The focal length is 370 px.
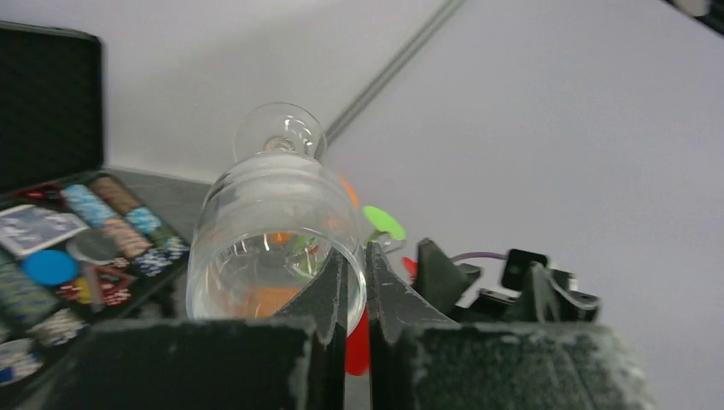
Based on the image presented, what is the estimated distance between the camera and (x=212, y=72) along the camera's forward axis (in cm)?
70.6

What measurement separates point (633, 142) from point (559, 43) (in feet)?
0.824

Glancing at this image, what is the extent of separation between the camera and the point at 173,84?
68.0 cm

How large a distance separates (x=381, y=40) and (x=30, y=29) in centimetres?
64.6

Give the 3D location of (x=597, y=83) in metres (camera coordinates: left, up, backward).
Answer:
(-0.448, 0.240, -0.714)

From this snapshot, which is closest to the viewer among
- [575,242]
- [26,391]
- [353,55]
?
[26,391]

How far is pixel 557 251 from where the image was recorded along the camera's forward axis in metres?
0.725

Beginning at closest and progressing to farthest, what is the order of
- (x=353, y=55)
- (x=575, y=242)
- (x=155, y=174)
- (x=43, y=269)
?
(x=43, y=269) < (x=575, y=242) < (x=155, y=174) < (x=353, y=55)

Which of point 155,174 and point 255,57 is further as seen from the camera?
point 155,174

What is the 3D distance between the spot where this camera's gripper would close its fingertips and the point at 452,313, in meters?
0.176

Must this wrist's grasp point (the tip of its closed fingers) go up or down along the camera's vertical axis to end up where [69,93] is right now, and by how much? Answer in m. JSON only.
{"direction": "up", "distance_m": 0.182}

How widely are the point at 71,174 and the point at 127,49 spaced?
21.9cm

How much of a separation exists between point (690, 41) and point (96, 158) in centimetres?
104.0

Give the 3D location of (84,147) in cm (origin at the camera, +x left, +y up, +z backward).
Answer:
(45.1, 9.4, -58.1)

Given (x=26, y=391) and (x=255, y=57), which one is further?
(x=255, y=57)

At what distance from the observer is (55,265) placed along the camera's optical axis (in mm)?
452

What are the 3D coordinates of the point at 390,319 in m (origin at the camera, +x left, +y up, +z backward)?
(-0.005, -0.023, -0.075)

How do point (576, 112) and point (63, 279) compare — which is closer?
point (63, 279)

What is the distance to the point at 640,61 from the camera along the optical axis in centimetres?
68.0

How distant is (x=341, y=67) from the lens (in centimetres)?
87.7

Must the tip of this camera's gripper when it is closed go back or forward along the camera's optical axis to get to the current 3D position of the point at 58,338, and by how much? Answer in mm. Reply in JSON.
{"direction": "forward", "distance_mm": 252}

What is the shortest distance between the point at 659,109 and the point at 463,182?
377 millimetres

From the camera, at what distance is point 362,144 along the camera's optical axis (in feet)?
3.224

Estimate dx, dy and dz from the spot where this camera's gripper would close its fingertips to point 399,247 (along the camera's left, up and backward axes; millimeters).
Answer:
(-49, -42, -395)

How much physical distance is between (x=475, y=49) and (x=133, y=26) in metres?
0.681

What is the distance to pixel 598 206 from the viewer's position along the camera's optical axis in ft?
2.278

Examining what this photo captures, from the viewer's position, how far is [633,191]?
26.21 inches
